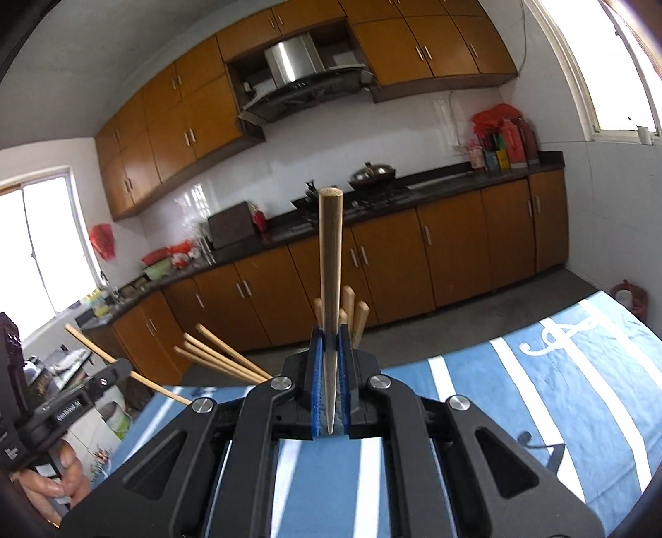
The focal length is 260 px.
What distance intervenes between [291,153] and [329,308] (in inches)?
73.34

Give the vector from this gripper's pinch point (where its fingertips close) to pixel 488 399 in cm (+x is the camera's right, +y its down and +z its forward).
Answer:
(23.6, 16.0, 16.3)

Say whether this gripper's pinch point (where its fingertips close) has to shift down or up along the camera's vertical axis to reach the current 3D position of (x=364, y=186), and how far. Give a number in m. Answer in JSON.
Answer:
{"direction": "up", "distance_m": 0.524}

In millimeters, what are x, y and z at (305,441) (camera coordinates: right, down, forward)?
(-41, 272, 336)

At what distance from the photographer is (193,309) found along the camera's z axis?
5.376 ft

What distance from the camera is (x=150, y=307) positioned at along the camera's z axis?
1478 mm

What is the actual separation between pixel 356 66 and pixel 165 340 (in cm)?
218.3

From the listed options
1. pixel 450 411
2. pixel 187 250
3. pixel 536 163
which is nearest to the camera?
pixel 450 411

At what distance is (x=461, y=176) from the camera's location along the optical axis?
1.516 metres

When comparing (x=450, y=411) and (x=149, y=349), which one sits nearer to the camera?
(x=450, y=411)

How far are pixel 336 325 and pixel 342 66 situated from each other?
4.973 ft

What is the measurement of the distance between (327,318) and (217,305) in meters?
1.692

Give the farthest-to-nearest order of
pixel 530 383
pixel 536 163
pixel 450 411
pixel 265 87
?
pixel 265 87 > pixel 536 163 > pixel 530 383 > pixel 450 411

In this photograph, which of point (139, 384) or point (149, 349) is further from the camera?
point (149, 349)

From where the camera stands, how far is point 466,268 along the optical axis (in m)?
1.345

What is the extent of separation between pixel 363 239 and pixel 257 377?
113.1 centimetres

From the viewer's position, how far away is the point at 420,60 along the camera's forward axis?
3.607 ft

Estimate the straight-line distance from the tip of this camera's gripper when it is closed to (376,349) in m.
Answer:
1.371

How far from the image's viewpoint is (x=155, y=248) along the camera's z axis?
2.143 m

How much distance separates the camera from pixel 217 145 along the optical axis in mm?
1411

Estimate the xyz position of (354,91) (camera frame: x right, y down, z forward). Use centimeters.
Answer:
(16.9, -125.7, 148.8)

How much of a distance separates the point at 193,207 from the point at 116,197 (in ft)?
2.577

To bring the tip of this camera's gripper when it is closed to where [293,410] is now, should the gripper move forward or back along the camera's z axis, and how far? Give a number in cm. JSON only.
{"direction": "back", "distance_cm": 5.8}

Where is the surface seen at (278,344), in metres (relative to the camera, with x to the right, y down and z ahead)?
(-0.355, 0.511, 1.664)

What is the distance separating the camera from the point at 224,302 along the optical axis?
158.3 centimetres

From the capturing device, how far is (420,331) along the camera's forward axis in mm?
1405

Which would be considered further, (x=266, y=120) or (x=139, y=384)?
(x=266, y=120)
